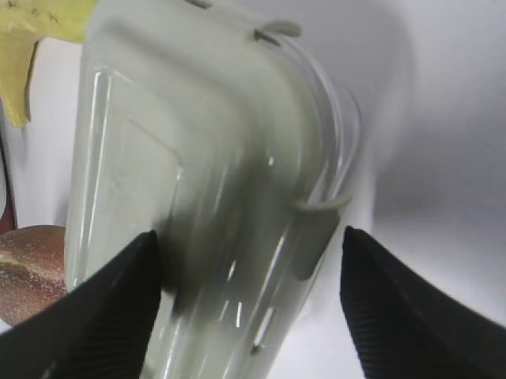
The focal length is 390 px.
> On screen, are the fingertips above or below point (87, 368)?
In the frame, the fingertips are above point (87, 368).
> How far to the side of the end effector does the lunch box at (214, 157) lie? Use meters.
The left/right displacement of the lunch box at (214, 157) relative to the tool tip is 0.009m to the left.
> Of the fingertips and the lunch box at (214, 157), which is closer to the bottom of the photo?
The fingertips are closer to the bottom edge than the lunch box at (214, 157).
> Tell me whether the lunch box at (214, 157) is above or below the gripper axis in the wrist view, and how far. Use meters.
From the hand camera's perspective, the lunch box at (214, 157) is offset from the gripper centerline by 0.037m up.
